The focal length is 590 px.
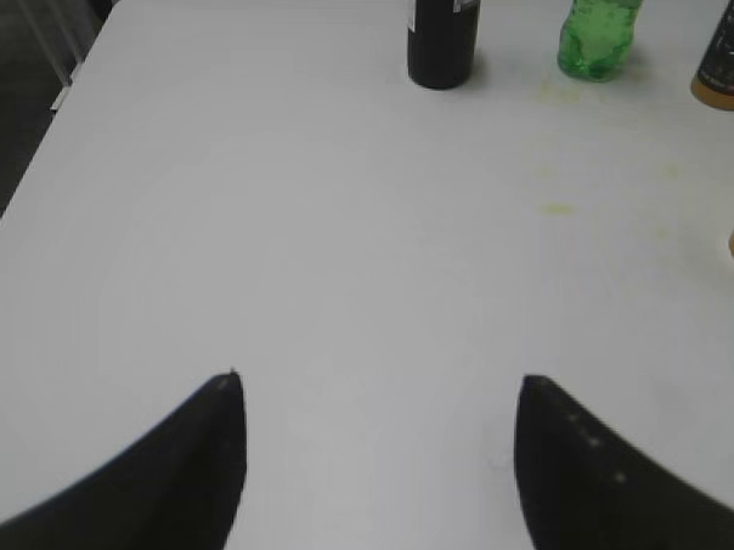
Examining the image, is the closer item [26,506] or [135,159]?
[26,506]

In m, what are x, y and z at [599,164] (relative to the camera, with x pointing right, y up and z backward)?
(0.197, 0.094, -0.504)

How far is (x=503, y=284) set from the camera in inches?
16.94

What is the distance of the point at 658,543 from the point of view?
2.62 inches

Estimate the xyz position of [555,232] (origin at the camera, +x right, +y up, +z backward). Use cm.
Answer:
(14.6, 3.3, -45.9)

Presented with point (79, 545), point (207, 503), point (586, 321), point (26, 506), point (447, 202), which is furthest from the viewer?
point (447, 202)

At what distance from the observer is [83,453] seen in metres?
0.364

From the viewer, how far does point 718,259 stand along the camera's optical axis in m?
0.441

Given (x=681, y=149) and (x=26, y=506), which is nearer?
(x=26, y=506)

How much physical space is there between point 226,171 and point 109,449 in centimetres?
24.4

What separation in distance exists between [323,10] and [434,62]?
186 mm

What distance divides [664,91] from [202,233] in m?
0.442

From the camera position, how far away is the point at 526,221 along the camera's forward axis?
467 millimetres

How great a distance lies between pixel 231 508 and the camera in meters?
0.112

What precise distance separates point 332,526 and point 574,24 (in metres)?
0.453

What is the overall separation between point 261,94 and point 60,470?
37.0 cm

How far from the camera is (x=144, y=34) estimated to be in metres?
0.641

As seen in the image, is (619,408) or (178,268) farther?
(178,268)

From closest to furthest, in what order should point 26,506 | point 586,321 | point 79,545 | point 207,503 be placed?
point 79,545, point 207,503, point 26,506, point 586,321

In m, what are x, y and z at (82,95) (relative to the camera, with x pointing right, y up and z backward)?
(-0.275, 0.174, -0.578)

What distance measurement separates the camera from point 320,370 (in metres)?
0.392

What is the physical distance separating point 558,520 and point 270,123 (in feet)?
1.637

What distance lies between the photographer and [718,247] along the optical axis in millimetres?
448
